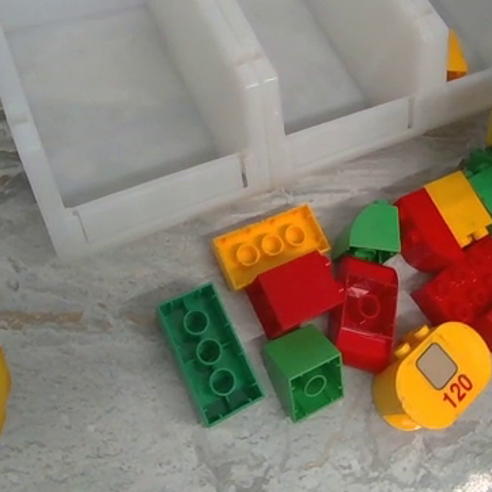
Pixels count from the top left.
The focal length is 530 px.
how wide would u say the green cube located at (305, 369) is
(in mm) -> Probably around 37 millimetres.
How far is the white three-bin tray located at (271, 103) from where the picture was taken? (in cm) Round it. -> The camera is 28 centimetres from the white three-bin tray located at (271, 103).
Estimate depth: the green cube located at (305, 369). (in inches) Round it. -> Its depth is about 10 inches.
